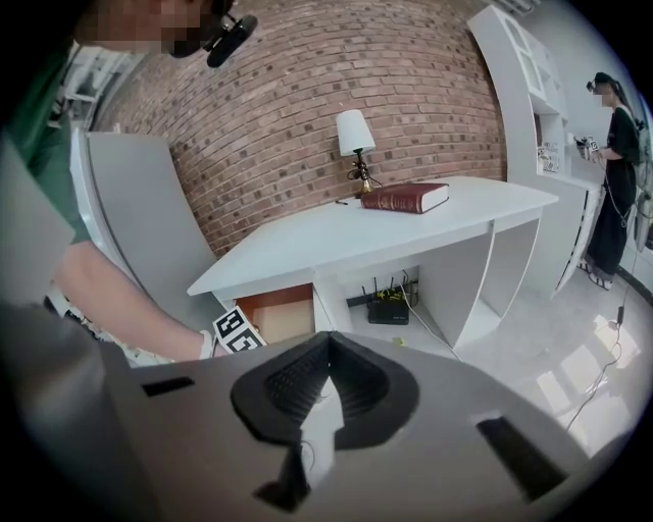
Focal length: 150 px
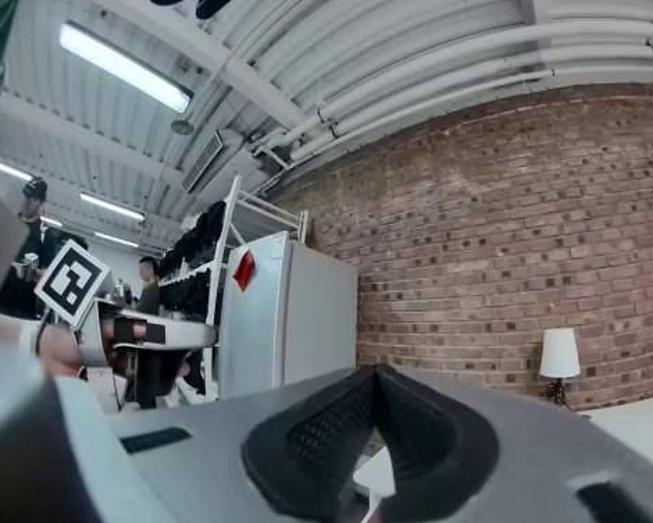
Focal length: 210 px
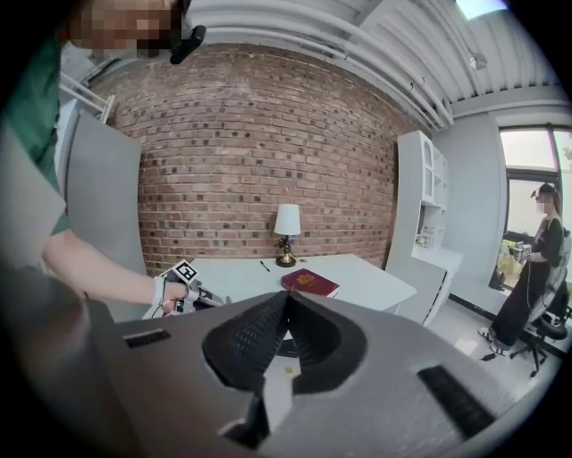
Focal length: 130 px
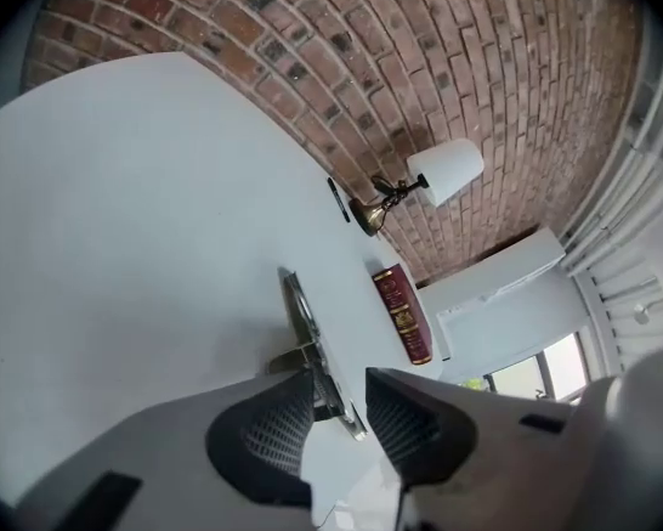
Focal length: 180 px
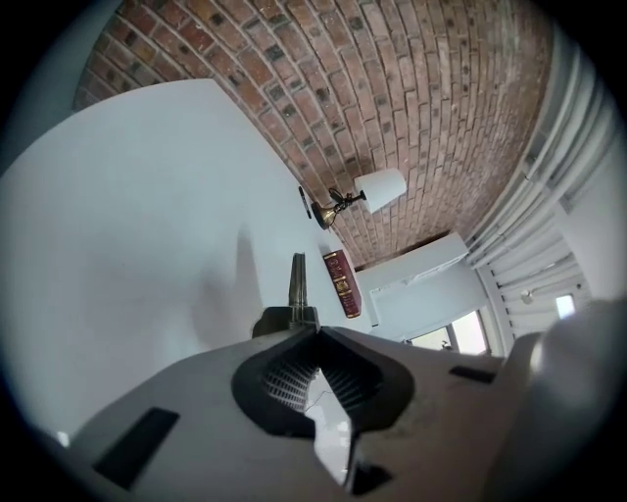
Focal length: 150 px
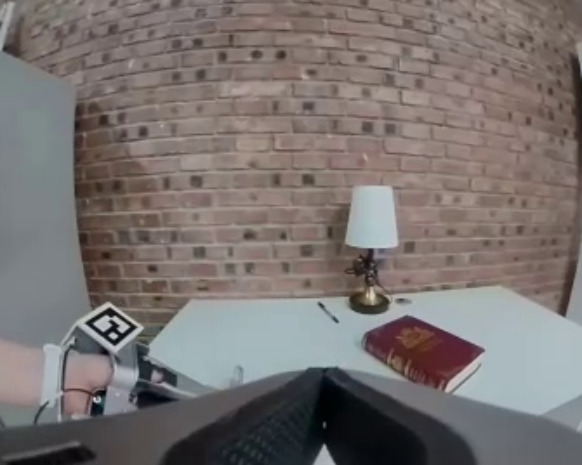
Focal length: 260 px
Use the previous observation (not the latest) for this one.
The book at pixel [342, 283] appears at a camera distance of 44 cm.
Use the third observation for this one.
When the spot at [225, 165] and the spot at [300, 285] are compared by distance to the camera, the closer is the spot at [300, 285].
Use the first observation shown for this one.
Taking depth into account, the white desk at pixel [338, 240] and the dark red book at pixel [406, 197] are 20 cm apart.
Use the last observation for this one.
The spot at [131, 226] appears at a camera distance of 85 cm.
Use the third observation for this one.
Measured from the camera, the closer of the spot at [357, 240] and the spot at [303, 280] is the spot at [303, 280].
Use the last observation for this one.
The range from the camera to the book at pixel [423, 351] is 46 cm.
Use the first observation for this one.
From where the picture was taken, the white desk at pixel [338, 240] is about 33 cm away.
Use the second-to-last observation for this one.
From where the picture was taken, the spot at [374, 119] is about 39 cm away.
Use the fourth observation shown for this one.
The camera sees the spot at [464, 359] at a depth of 185 cm.
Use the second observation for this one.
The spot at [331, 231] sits 157 cm from the camera.
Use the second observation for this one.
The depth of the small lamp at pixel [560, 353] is 41 cm.
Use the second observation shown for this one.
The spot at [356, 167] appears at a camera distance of 156 cm.
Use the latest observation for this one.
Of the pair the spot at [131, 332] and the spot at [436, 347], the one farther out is the spot at [436, 347].
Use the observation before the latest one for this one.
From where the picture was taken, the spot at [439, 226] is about 119 cm away.
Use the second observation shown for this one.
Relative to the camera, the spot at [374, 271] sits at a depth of 123 cm.
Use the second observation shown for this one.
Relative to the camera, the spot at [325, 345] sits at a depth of 94 cm.
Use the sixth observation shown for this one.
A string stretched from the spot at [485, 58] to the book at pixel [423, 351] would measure 110 cm.
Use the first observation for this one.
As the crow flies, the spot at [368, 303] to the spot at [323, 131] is 106 cm.
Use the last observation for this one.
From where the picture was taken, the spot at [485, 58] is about 75 cm away.
